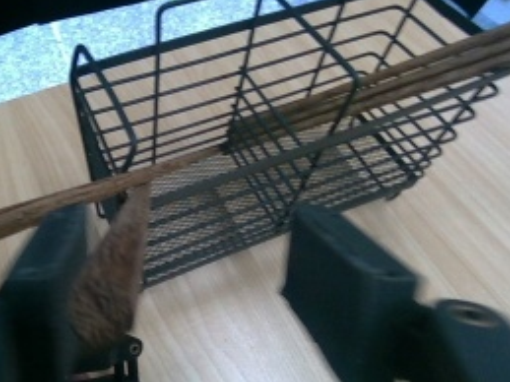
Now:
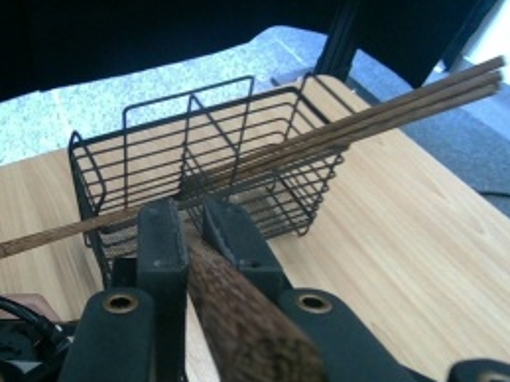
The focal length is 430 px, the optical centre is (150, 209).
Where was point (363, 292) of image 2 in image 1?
[482, 279]
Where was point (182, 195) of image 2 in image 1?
[231, 146]
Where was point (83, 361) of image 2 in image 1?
on the gripper
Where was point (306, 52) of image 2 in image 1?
out of view
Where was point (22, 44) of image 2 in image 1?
out of view
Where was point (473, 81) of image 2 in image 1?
out of view
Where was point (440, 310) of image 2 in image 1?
out of view
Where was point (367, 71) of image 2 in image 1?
out of view
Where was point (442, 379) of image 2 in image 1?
out of view
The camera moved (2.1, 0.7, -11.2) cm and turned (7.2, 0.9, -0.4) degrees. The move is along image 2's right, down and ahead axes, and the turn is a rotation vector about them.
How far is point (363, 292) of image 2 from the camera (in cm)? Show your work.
In image 1: (482, 279)
Lens distortion: small
With the camera's turn undone = (482, 279) rotated by (-7.2, -0.9, 0.4) degrees = (480, 337)
Parallax in x = 480 - 363 = 117 px
Pixels from centre = 480 - 150 = 330 px
Depth = (focal length * move right - pixels from centre * move ahead) / parallax = (430 * 2.1 - 330 * (-11.2)) / 117 = (903 - (-3696)) / 117 = 4599 / 117 = 39.3 cm
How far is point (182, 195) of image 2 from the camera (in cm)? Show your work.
In image 1: (231, 146)
Lens distortion: small
With the camera's turn undone = (231, 146) rotated by (-7.2, -0.9, 0.4) degrees = (223, 201)
Parallax in x = 223 - 182 = 41 px
Pixels from centre = 223 - 150 = 73 px
Depth = (focal length * move right - pixels from centre * move ahead) / parallax = (430 * 2.1 - 73 * (-11.2)) / 41 = (903 - (-817.6)) / 41 = 1720.6 / 41 = 42.0 cm
